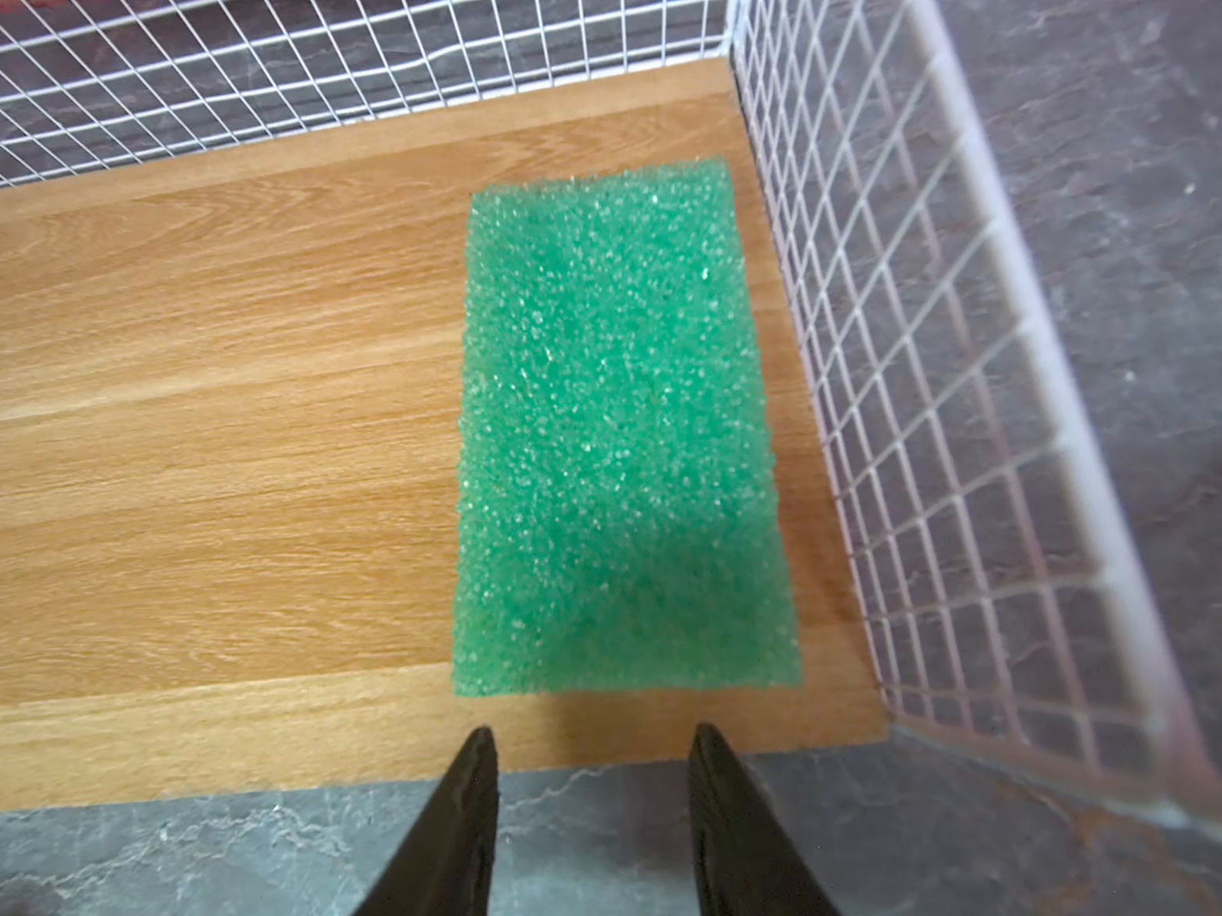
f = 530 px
the green sponge maximum length	4 in.
the bottom board at (169, 406) to the green sponge at (616, 422) straight line	5 in.
farther of the bottom board and the green sponge	The bottom board.
